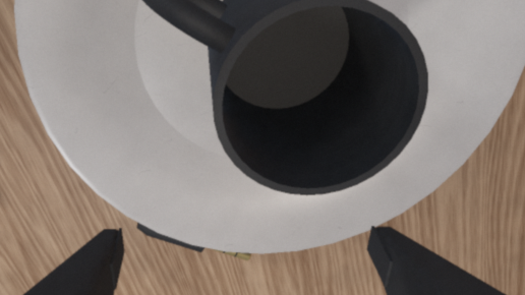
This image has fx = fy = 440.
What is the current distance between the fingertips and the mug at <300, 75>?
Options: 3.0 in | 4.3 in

4.3 in

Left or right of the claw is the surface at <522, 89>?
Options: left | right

right

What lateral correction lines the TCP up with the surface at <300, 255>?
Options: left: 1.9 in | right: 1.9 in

right: 1.9 in

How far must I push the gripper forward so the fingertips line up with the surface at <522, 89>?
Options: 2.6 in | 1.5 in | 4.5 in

4.5 in

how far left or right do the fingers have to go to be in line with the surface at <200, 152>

Left: 0.5 in.

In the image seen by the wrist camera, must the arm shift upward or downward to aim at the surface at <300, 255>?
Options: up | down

down

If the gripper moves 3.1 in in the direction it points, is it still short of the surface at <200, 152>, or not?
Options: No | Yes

Yes

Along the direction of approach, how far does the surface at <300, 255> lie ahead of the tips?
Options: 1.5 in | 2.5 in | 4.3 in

4.3 in

